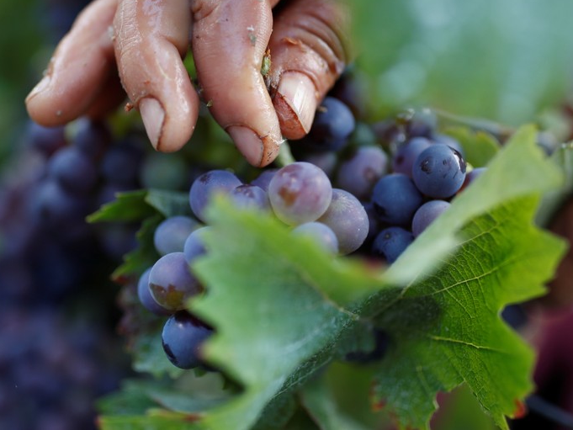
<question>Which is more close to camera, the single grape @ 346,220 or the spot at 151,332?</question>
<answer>The single grape @ 346,220</answer>
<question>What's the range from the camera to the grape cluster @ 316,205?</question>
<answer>~20.5 cm</answer>
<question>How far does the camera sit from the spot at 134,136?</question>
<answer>~28.4 cm</answer>
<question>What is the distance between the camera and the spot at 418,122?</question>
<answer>~25.3 cm</answer>
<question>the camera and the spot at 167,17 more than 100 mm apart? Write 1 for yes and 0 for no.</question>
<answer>1</answer>
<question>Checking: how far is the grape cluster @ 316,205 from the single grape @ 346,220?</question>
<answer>~0.9 cm</answer>
